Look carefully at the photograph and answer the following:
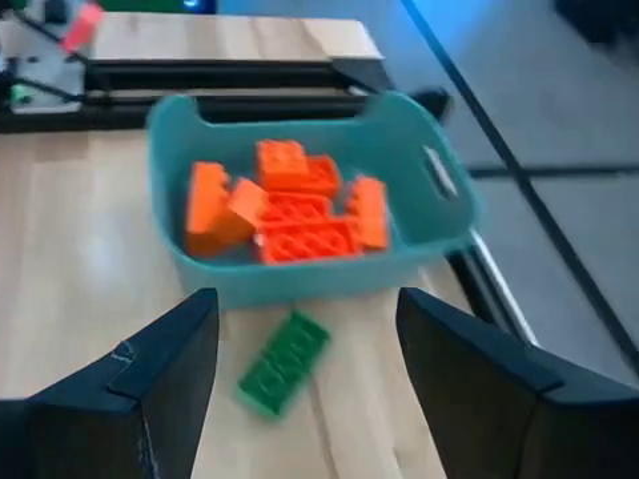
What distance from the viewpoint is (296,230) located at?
29.1cm

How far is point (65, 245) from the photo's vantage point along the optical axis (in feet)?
0.952

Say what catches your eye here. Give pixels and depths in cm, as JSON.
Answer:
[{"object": "teal bin", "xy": [438, 186], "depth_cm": 32.7}, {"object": "green block", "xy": [282, 362], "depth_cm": 26.3}]

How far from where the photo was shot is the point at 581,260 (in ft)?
5.339

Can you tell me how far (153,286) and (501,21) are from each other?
2.922m

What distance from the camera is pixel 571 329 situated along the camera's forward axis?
4.710ft

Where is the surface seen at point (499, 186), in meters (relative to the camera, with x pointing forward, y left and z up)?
(1.760, -0.699, 0.206)

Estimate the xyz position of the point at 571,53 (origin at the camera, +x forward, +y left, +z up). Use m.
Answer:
(2.561, -1.415, 1.049)

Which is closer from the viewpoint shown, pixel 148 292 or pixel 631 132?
pixel 148 292

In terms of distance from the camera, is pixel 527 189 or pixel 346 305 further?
pixel 527 189

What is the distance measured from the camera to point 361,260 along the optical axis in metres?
0.248

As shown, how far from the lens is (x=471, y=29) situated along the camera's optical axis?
8.177 feet

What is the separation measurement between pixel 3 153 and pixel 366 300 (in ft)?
1.013

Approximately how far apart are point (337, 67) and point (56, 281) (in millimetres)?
330

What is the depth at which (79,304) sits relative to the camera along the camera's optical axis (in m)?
0.270

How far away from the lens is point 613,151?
6.809ft

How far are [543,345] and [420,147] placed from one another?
1.254m
